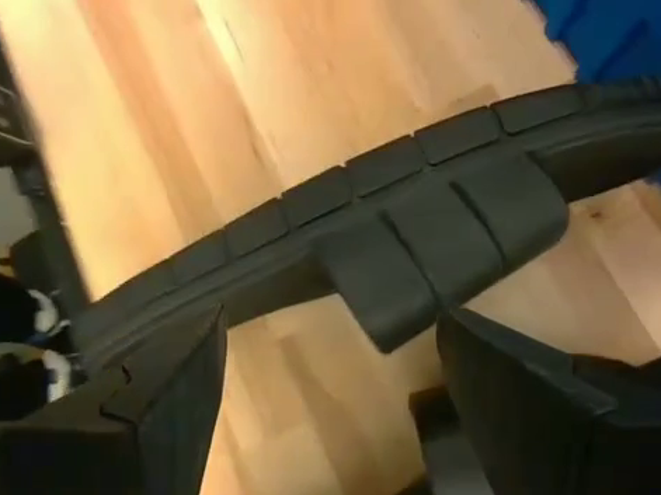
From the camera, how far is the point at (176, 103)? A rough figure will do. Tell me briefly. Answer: It's 29 centimetres away.
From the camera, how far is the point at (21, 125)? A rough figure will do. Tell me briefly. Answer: It's 29 centimetres away.
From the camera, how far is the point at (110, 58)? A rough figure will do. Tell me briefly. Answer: It's 30 centimetres away.
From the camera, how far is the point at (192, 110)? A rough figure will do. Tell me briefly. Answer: It's 29 centimetres away.
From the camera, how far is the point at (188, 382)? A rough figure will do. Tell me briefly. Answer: It's 7 centimetres away.
